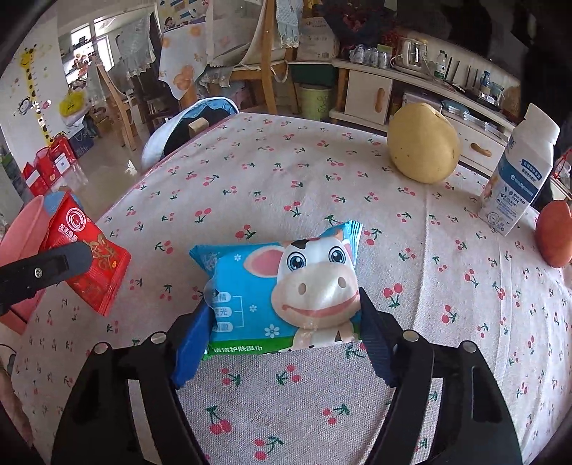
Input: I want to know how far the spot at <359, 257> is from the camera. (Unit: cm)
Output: 14.2 cm.
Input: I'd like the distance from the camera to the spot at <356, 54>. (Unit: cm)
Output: 80.7 cm.
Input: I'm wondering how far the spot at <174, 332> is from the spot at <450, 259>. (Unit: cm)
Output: 18.3 cm.
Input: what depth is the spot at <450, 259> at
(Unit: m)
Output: 0.135 m.
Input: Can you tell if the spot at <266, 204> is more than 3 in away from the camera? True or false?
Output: True.
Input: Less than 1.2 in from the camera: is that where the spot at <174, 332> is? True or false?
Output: False.
